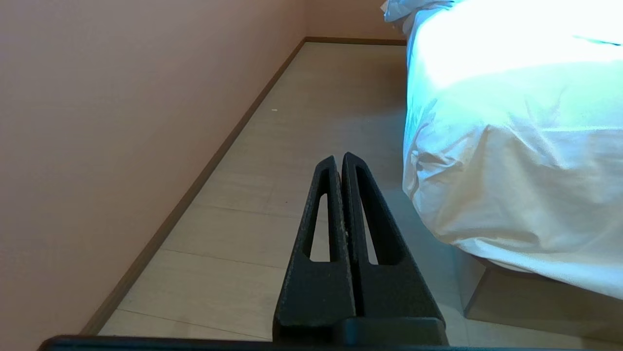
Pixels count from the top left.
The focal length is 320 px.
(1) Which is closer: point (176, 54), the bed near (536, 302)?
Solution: the bed near (536, 302)
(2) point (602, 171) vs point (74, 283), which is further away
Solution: point (74, 283)
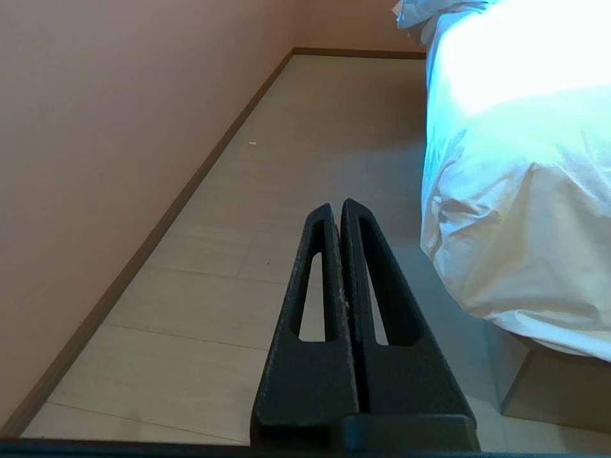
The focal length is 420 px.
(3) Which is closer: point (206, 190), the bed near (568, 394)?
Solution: the bed near (568, 394)
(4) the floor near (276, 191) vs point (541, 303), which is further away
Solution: the floor near (276, 191)
